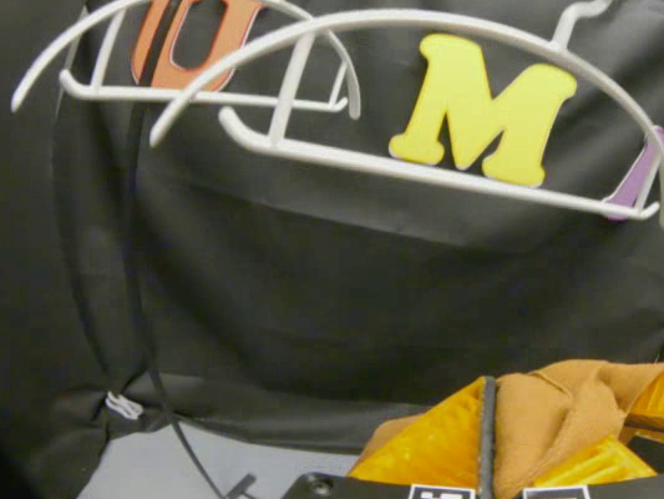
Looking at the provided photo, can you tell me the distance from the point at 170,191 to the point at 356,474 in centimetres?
82.0

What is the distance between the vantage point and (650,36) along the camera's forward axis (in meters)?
0.544

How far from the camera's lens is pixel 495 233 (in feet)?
2.537

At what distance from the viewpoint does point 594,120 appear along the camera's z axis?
67.0cm

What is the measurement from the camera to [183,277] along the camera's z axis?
0.894 m

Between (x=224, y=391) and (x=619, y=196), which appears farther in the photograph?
(x=224, y=391)

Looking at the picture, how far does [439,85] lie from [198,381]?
105.3cm

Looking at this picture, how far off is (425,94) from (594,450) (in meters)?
0.735

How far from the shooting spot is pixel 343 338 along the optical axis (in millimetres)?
916

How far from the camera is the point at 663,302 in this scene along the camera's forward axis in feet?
2.511

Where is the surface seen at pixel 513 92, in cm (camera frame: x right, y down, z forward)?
(33.5, -35.0, 66.1)

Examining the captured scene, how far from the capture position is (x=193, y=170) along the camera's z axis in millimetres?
778

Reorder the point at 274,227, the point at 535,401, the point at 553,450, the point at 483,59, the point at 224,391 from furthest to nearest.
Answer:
the point at 224,391 → the point at 274,227 → the point at 483,59 → the point at 535,401 → the point at 553,450

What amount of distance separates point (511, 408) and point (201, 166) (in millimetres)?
779

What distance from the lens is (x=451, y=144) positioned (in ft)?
2.368

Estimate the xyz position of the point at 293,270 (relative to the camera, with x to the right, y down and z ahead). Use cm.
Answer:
(-8.4, 4.9, 84.6)

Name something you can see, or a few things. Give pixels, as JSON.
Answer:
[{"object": "pale floor", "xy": [147, 487]}, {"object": "brown garment", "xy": [571, 392]}]

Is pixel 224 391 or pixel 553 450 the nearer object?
pixel 553 450
